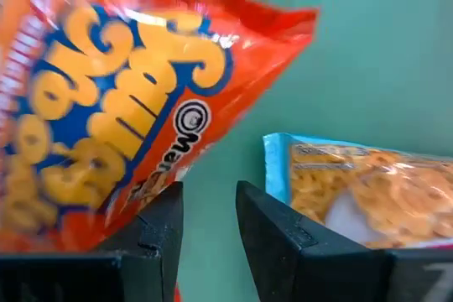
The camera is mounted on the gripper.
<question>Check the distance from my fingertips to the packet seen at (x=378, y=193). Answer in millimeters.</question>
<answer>74</answer>
